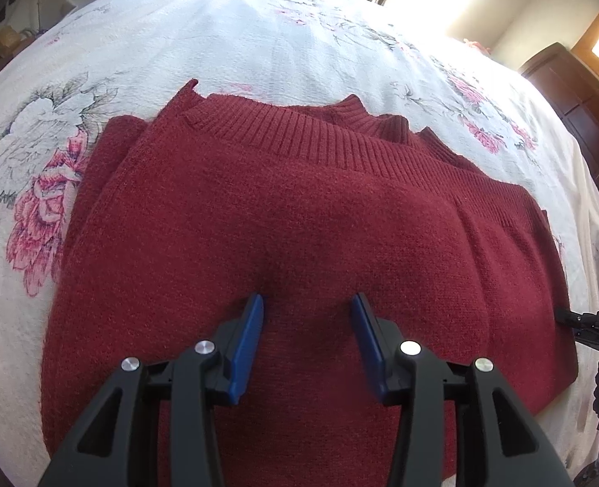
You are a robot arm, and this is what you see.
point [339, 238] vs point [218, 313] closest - Point [218, 313].
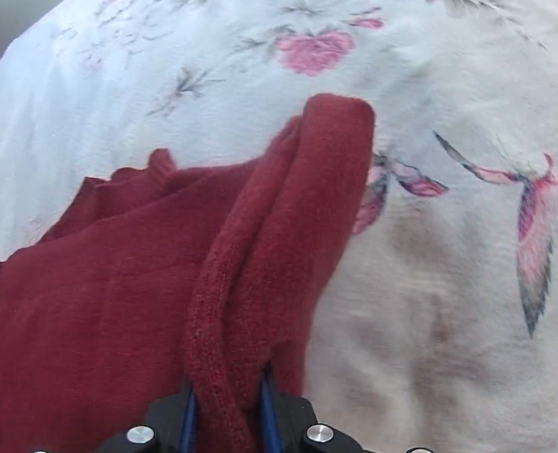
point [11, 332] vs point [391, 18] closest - Point [11, 332].
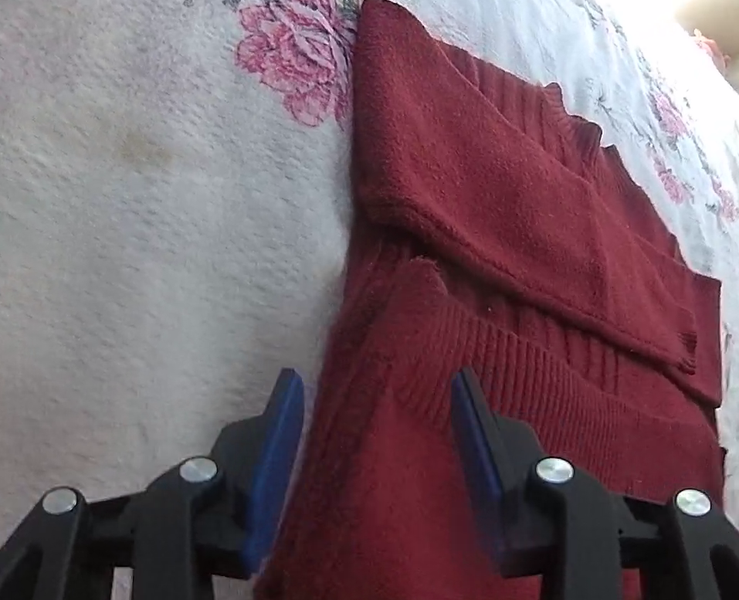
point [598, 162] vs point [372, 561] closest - Point [372, 561].
